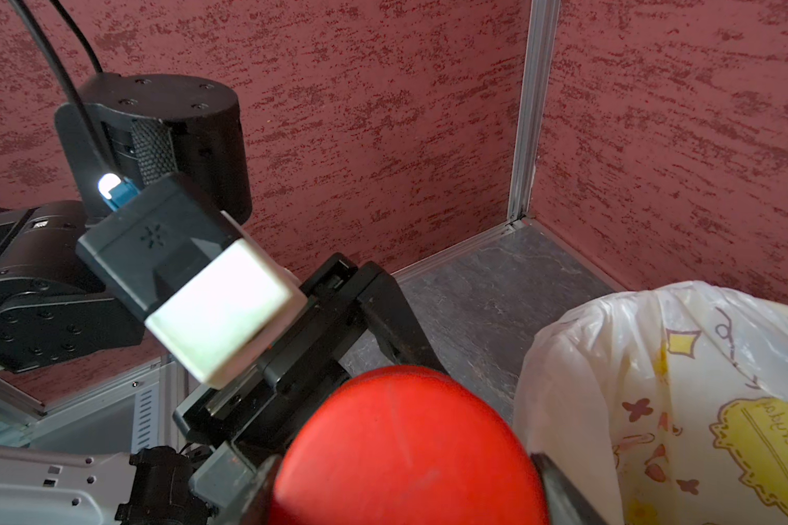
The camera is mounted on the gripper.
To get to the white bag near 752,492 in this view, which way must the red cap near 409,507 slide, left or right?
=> Right
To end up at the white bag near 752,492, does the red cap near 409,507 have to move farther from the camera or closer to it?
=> Farther
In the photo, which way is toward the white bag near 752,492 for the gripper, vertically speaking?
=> Down
